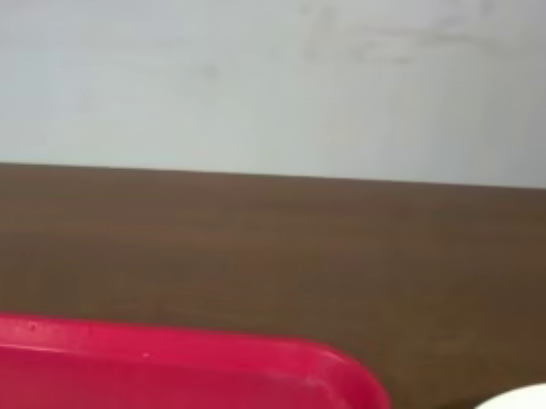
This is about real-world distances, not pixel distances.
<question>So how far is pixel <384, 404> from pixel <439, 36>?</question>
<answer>37.0cm</answer>
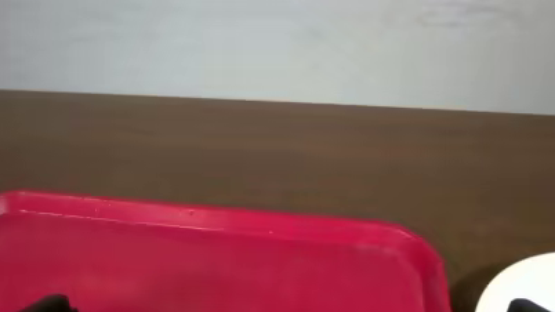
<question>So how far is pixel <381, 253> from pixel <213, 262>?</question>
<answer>13.2cm</answer>
